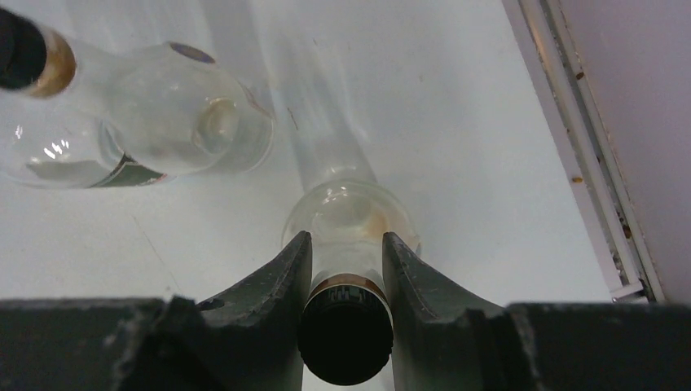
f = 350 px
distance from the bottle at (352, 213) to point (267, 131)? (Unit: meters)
Close to 0.122 meters.
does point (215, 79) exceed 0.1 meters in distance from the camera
Yes.
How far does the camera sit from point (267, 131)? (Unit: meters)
Depth: 0.362 meters.
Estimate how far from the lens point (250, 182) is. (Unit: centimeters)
Roughly 37.6 centimeters from the viewpoint.
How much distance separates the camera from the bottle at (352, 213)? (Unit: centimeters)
35.3 centimeters.
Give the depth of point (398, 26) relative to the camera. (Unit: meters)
Roughly 0.363 meters from the viewpoint.
